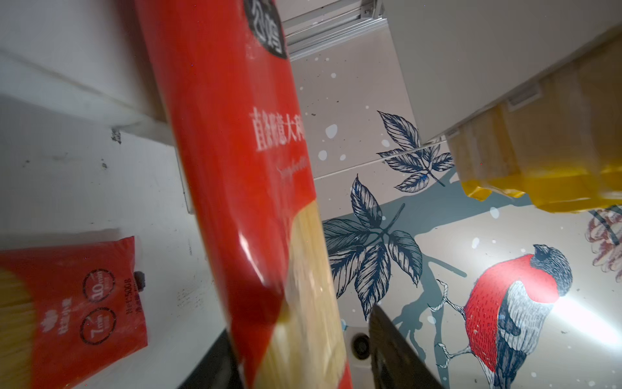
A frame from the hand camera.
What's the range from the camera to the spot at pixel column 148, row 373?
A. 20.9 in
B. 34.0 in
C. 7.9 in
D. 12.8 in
C
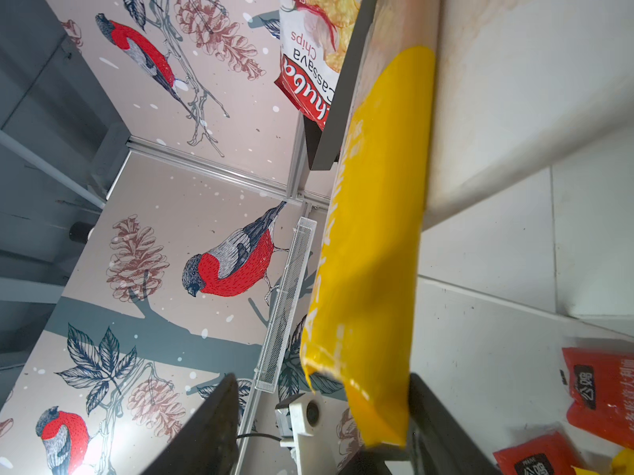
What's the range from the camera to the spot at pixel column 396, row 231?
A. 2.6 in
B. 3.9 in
B
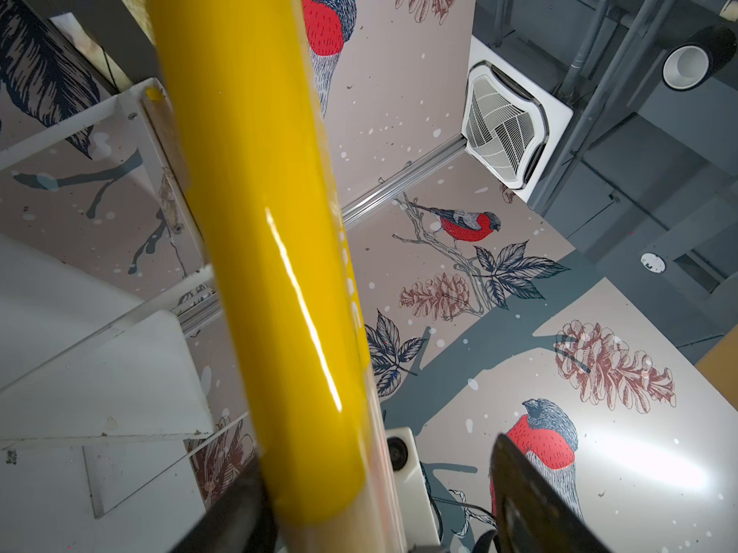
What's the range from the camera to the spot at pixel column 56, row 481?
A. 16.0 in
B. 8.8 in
A
